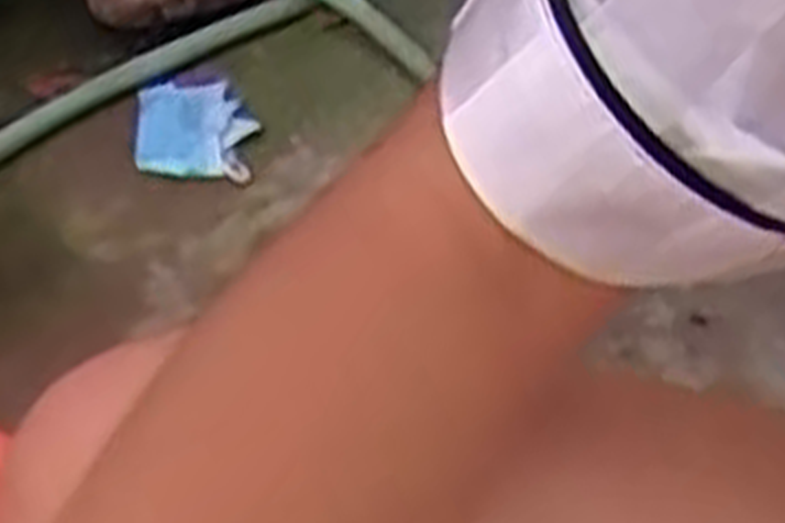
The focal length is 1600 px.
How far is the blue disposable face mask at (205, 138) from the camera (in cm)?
115.5
